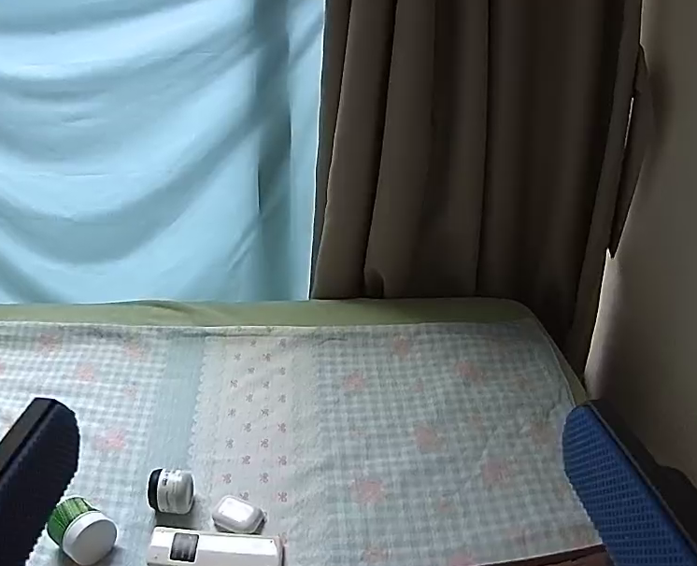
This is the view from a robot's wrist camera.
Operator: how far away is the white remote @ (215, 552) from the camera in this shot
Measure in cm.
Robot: approximately 60 cm
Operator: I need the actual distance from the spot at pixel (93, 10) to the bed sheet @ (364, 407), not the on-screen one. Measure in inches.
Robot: approximately 35 in
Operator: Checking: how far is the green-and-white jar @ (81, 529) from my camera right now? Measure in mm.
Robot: approximately 554 mm
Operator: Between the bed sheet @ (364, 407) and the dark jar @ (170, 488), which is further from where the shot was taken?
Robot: the bed sheet
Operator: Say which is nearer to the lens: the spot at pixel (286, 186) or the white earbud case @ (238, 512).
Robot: the white earbud case @ (238, 512)
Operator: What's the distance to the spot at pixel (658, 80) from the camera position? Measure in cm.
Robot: approximately 83 cm
